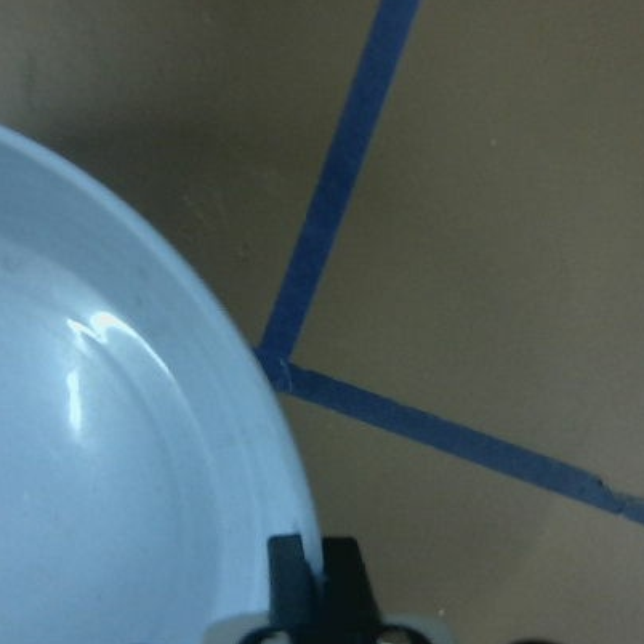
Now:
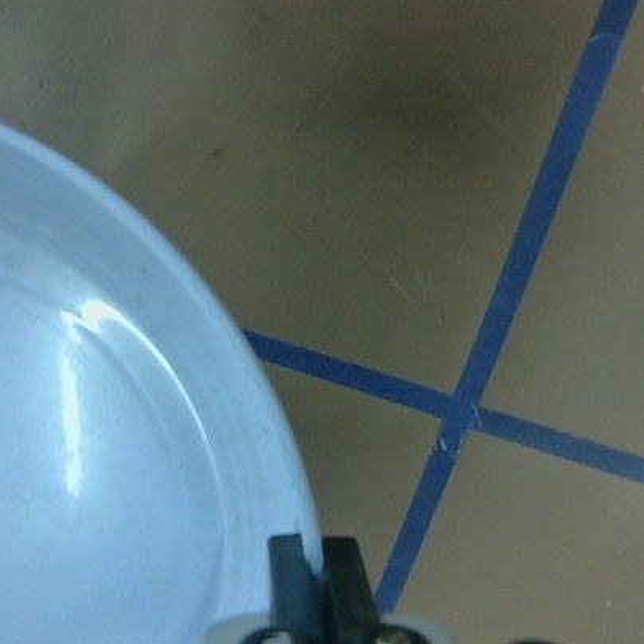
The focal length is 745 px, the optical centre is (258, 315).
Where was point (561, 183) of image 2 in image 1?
[386, 81]
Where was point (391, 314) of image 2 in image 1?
[183, 243]
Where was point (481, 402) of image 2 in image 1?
[291, 358]
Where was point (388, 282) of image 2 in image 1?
[179, 201]
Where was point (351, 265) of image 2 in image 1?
[134, 177]
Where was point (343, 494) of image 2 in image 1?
hidden
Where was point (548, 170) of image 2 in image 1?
[371, 64]
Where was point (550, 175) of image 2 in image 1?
[373, 70]
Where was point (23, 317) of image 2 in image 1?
moved
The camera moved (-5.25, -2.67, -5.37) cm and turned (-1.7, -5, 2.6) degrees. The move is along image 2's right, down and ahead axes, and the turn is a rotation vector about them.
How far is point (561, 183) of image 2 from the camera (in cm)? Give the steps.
In image 1: (386, 81)
Lens distortion: small
Corrected for the turn = (386, 81) rotated by (1.7, 5, -2.6) degrees = (444, 45)
Disparity in y = 45 - 183 = -138 px
Pixels from centre = 45 - 315 = -270 px
Depth = (focal length · move down - pixels from centre · move ahead) / disparity = (745 · (-2.67) - (-270) · (-5.37)) / (-138) = (-1989.15 - 1449.9) / (-138) = -3439.05 / (-138) = 24.9 cm
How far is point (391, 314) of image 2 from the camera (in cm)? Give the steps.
In image 1: (183, 243)
Lens distortion: small
Corrected for the turn = (183, 243) rotated by (1.7, 5, -2.6) degrees = (244, 223)
Disparity in x = 244 - 391 = -147 px
Pixels from centre = 244 - 258 = -14 px
Depth = (focal length · move right - pixels from centre · move ahead) / disparity = (745 · (-5.25) - (-14) · (-5.37)) / (-147) = (-3911.25 - 75.18) / (-147) = -3986.43 / (-147) = 27.1 cm
